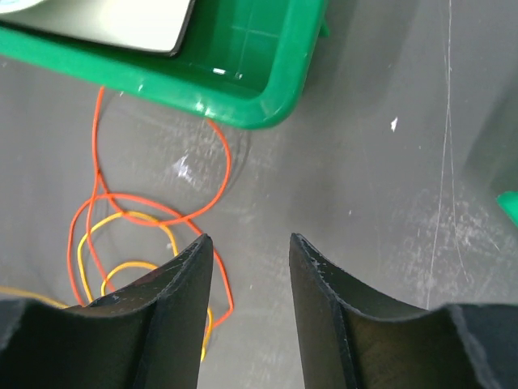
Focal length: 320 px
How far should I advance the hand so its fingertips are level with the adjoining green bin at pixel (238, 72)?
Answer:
3.4 inches
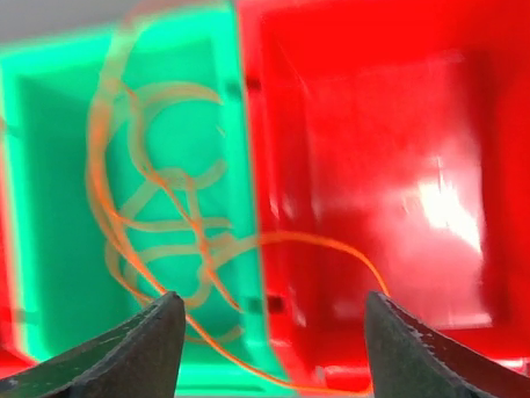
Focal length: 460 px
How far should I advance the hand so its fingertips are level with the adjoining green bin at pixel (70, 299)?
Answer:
1.8 inches
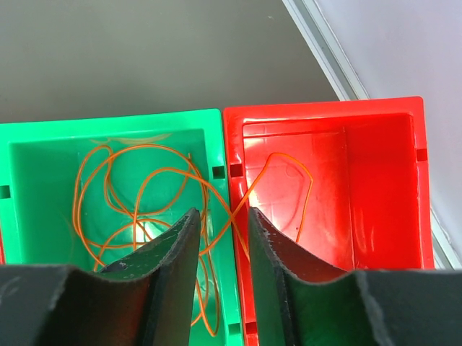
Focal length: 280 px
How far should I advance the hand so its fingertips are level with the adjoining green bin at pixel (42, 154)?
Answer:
1.6 inches
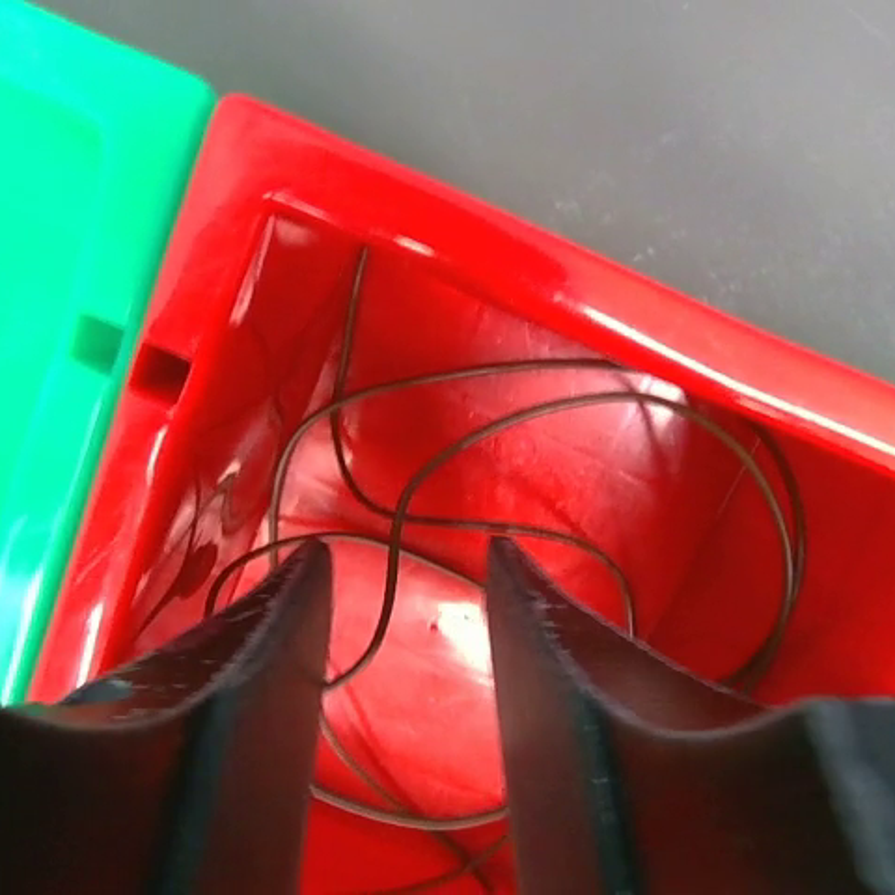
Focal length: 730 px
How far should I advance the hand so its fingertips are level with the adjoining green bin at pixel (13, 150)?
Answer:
3.0 inches
